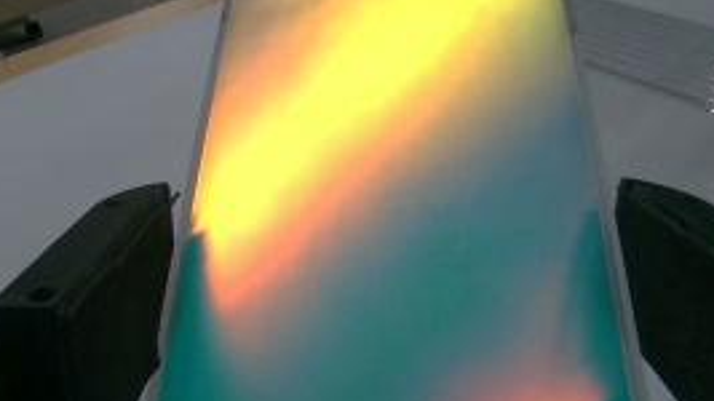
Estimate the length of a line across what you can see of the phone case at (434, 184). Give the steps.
True size ~ 6.2 cm
Edge pixels: (193, 184), (595, 184)
Apparent size = 595 - 193 = 402 px
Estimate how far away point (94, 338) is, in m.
0.069
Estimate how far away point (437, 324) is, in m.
0.080
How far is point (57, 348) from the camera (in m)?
0.063
